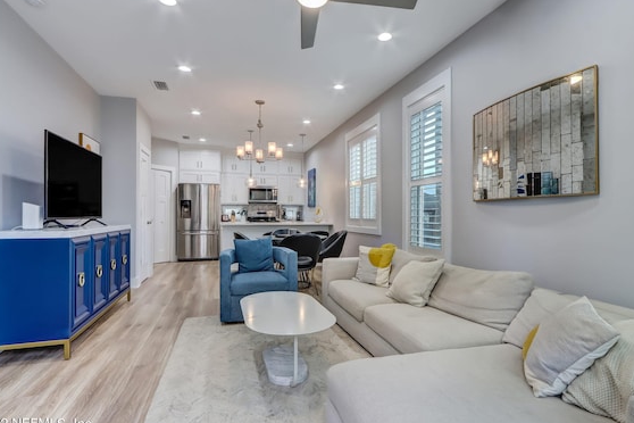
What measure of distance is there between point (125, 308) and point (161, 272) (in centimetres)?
259

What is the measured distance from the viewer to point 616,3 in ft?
5.90

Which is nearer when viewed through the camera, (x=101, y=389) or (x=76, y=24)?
(x=101, y=389)

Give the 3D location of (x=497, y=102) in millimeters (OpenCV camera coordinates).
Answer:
(1447, -871, 2612)

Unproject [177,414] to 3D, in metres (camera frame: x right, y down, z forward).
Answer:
(-0.78, 1.14, 1.96)

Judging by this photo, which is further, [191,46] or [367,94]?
[367,94]

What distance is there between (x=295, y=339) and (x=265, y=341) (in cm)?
81

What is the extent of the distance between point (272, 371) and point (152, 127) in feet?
19.2

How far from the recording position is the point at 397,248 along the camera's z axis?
151 inches

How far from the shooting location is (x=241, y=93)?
4667 mm

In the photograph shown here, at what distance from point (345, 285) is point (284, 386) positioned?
1338mm

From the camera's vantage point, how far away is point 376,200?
187 inches

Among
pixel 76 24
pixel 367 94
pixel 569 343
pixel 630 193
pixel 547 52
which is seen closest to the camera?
pixel 569 343

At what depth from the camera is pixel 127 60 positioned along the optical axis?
12.2 ft

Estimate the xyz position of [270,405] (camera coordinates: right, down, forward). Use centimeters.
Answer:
(-27, 114, 203)

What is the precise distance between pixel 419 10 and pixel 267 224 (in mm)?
4619

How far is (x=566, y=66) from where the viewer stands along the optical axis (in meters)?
2.08

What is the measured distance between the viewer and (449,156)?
3.21m

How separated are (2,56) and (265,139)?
4999 millimetres

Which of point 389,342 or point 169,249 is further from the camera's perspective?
point 169,249

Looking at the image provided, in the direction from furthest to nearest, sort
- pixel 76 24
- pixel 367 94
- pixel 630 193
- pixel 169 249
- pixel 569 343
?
pixel 169 249
pixel 367 94
pixel 76 24
pixel 630 193
pixel 569 343

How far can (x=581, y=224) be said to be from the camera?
2.01 m

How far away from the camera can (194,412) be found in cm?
198
